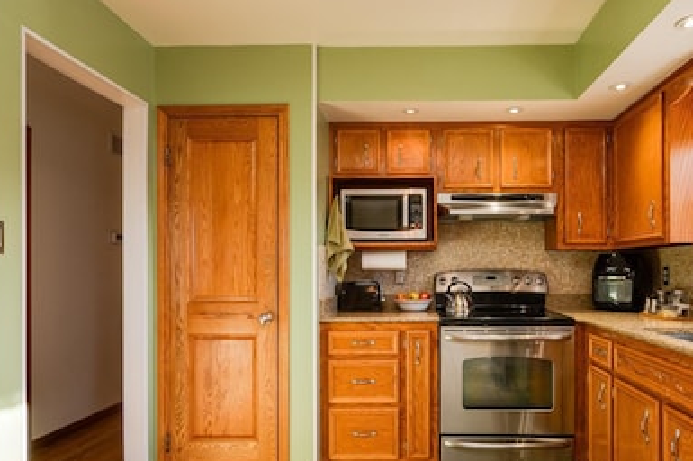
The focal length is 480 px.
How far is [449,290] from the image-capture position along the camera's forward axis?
334cm

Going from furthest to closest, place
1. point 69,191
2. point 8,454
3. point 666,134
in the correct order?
point 69,191
point 666,134
point 8,454

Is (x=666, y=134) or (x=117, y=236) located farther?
(x=117, y=236)

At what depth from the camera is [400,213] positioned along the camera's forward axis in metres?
3.12

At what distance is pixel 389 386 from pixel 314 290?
0.73 meters

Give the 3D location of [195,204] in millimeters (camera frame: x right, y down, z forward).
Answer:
(-845, -137, 2898)

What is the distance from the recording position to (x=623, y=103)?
273 centimetres

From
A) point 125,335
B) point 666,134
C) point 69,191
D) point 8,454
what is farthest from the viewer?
point 69,191

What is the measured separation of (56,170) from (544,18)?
3475 mm

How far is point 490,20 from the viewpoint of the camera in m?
2.57

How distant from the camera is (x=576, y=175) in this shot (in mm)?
3055

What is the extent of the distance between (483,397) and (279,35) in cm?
238

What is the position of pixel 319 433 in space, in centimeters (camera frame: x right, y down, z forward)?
(-15, 121, 279)

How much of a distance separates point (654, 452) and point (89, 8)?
320cm

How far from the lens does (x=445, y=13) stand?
252cm

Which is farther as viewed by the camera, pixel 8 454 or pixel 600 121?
pixel 600 121

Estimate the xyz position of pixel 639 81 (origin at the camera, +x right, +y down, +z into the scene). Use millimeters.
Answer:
(1553, -781, 2409)

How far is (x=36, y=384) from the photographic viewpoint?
3.55m

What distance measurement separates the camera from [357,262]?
3.44m

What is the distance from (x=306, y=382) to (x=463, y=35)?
7.13ft

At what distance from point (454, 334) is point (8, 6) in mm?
2457

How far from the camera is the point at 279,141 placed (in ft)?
9.40

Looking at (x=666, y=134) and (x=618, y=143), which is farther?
(x=618, y=143)
